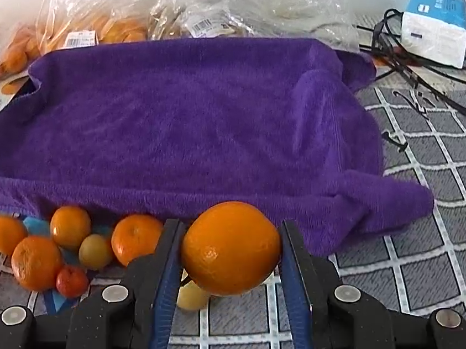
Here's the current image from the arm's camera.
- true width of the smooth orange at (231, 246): 31 millimetres
